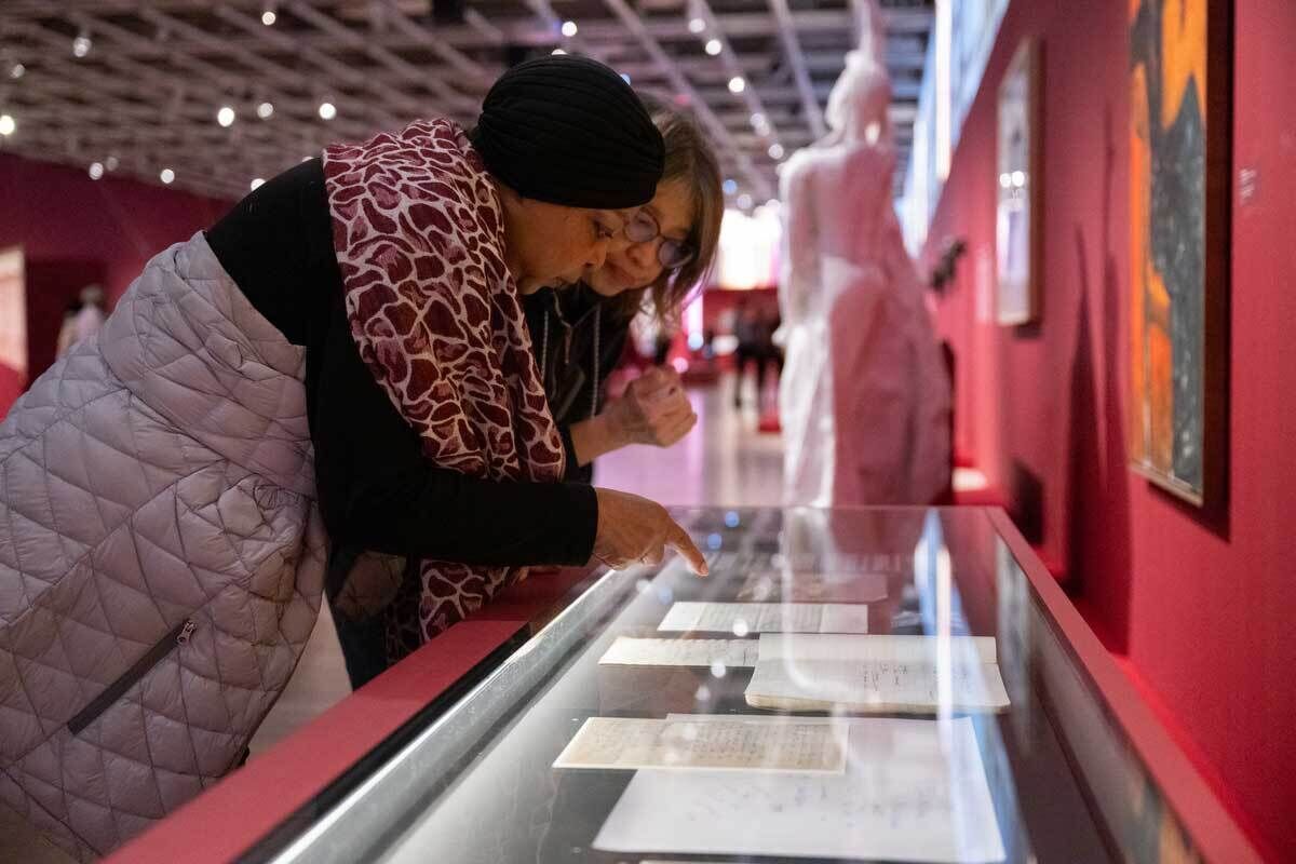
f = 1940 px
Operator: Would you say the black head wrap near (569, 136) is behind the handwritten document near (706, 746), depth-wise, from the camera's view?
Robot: Yes
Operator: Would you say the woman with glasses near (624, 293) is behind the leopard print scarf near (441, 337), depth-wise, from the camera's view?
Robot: Yes
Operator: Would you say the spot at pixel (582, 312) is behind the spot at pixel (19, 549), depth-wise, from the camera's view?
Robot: Yes
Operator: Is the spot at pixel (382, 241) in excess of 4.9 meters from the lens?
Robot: No
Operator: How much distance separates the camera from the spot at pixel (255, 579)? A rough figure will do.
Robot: 2.3 meters
